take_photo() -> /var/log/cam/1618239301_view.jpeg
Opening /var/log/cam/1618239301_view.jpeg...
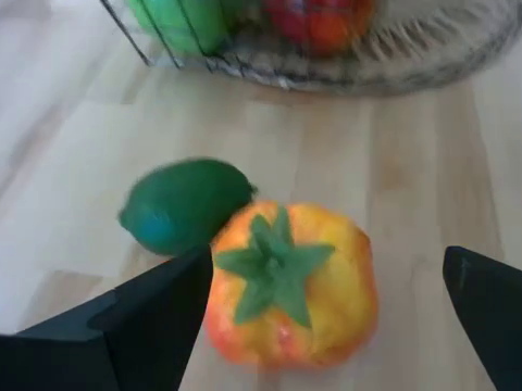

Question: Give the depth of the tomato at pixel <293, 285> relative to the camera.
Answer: 12.7 cm

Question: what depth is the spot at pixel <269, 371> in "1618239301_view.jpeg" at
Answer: 17.0 cm

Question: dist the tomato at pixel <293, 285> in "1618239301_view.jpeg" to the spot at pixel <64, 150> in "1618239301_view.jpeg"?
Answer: 20.7 cm

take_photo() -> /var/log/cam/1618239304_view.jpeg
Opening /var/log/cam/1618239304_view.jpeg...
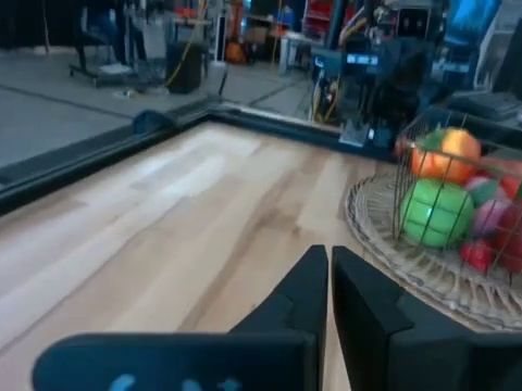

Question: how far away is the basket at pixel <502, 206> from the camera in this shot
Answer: 33.7 cm

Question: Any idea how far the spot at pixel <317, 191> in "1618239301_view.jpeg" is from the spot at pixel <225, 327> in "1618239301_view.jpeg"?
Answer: 10.9 cm

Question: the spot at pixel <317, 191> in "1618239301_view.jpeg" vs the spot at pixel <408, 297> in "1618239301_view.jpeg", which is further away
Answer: The spot at pixel <317, 191> in "1618239301_view.jpeg"

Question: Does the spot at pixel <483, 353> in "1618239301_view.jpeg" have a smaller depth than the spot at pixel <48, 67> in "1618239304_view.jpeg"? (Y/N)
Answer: Y

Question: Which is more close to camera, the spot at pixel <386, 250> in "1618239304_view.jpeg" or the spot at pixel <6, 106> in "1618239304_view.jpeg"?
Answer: The spot at pixel <386, 250> in "1618239304_view.jpeg"

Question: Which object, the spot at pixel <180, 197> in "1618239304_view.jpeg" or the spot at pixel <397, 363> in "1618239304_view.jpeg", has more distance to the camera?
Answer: The spot at pixel <180, 197> in "1618239304_view.jpeg"

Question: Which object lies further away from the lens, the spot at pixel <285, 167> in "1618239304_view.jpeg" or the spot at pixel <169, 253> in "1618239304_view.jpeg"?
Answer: The spot at pixel <285, 167> in "1618239304_view.jpeg"

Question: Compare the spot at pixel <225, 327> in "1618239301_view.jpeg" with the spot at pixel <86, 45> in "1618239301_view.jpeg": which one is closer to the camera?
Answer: The spot at pixel <225, 327> in "1618239301_view.jpeg"

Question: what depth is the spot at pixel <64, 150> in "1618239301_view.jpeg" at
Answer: 25.7 cm

